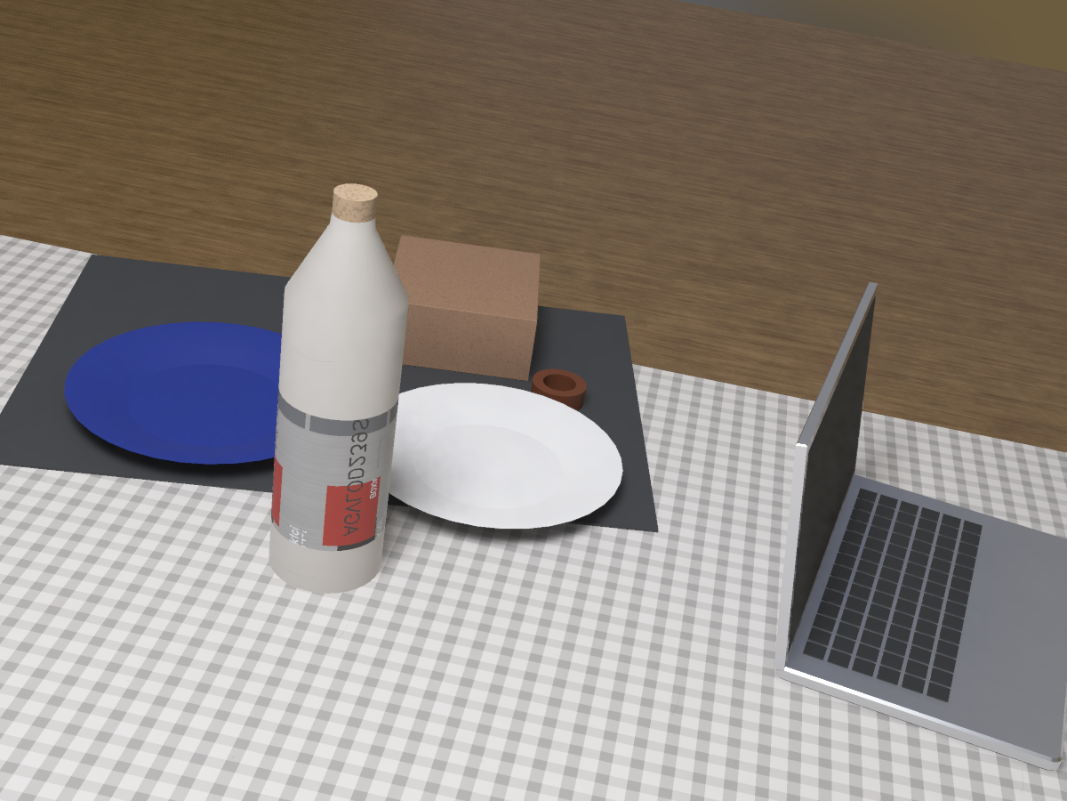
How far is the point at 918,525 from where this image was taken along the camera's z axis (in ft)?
4.28

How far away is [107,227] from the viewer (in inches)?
127.08

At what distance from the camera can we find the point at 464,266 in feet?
4.93

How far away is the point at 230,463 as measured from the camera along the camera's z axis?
122.3 centimetres

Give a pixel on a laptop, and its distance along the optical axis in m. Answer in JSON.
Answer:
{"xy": [918, 592], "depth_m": 1.217}

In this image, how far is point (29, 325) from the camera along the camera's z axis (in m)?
1.42

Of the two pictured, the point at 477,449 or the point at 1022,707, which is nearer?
the point at 1022,707

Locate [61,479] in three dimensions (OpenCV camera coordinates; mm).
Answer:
(-386, 64, 1211)

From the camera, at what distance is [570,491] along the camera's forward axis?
1280mm

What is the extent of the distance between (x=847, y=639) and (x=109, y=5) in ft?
13.20

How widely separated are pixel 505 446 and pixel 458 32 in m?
3.73

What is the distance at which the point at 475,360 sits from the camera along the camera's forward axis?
4.737 ft

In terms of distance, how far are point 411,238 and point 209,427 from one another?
350mm

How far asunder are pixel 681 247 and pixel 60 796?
278.9 centimetres

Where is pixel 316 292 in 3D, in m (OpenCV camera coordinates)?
(-0.149, -0.074, 1.017)

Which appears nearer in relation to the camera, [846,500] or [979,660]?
[979,660]

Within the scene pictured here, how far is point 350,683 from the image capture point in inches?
41.21
